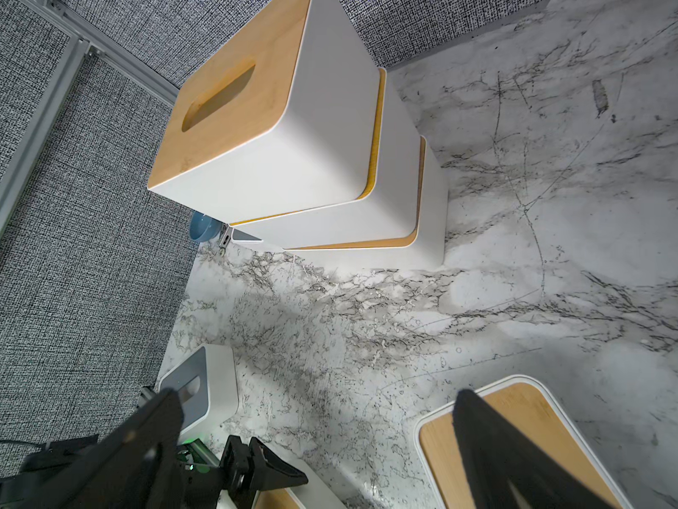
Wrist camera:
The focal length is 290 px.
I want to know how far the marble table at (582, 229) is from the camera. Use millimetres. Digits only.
305
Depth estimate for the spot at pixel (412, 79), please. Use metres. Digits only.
0.494
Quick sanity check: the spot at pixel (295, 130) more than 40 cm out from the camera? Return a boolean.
False
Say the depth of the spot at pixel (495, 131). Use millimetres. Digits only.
383
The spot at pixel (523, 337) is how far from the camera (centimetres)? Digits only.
30.9
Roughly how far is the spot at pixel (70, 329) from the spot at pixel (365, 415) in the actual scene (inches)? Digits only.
28.2
